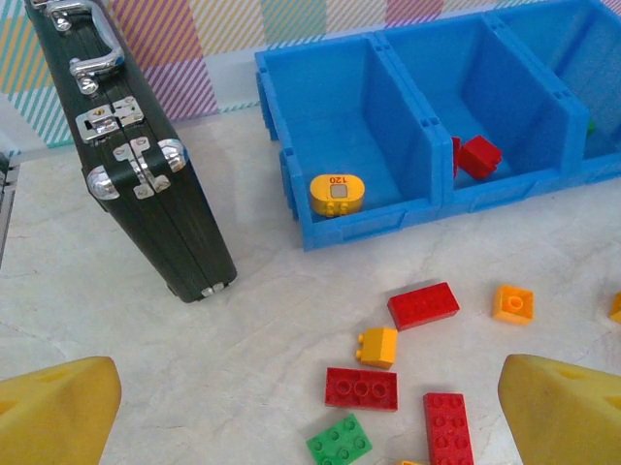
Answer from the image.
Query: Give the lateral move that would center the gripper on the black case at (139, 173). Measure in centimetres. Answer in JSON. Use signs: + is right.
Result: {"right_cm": -10.4}
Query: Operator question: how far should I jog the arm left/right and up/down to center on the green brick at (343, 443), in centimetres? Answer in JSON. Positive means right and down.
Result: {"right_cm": 3.3, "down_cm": 22.8}
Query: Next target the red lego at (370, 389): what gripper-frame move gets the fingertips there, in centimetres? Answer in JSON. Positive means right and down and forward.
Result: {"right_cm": 5.9, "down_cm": 20.7, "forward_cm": 18.0}
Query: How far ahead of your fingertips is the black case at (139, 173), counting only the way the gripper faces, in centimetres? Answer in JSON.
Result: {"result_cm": 16.2}
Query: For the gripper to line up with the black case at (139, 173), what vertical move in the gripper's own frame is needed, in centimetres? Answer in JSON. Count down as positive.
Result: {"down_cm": -0.2}
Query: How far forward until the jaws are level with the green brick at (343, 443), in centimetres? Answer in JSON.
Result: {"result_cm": 14.2}
